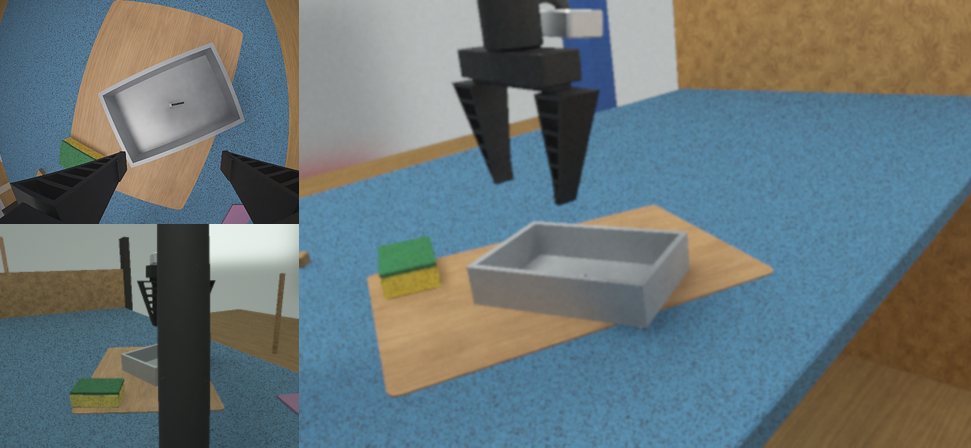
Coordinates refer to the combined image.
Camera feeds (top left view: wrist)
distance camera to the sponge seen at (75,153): 25.4 cm
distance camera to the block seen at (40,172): 30.9 cm
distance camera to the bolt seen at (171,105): 23.9 cm
